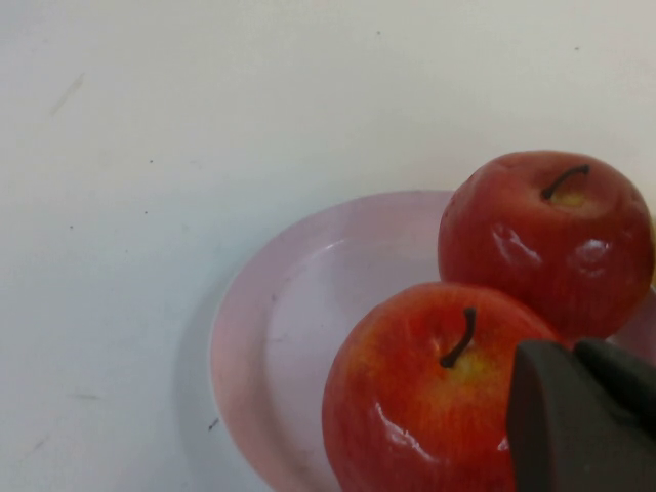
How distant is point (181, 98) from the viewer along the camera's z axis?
46.0 centimetres

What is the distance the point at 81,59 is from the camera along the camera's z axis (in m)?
0.525

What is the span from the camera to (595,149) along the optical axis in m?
0.372

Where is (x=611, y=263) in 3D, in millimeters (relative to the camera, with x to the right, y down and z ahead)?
(97, 3, 211)

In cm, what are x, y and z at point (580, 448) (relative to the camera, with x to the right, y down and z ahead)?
(2.9, 2.2, 7.2)

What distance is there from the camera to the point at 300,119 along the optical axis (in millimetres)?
425

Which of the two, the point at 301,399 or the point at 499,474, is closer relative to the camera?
the point at 499,474

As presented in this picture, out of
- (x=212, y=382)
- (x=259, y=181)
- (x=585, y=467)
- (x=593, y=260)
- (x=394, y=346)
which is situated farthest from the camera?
(x=259, y=181)

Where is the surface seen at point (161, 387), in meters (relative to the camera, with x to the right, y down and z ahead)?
(-0.072, 0.059, 0.275)

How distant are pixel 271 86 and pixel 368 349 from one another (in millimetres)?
319

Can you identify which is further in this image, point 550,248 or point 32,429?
point 32,429

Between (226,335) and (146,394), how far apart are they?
43mm

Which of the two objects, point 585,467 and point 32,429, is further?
point 32,429

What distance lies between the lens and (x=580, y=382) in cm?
9.1

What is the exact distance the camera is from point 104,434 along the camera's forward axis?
0.261m

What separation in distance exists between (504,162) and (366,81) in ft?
0.758

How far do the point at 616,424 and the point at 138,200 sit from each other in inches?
13.23

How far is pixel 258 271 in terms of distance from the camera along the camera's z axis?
30.4 centimetres

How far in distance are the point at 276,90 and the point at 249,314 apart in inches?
8.80

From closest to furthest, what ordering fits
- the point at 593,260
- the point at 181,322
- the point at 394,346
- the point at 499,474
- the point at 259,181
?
1. the point at 499,474
2. the point at 394,346
3. the point at 593,260
4. the point at 181,322
5. the point at 259,181

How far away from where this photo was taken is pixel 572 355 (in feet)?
0.338

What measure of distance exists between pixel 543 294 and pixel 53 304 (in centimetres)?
23.9

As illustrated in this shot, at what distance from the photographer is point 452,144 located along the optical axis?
0.389 m
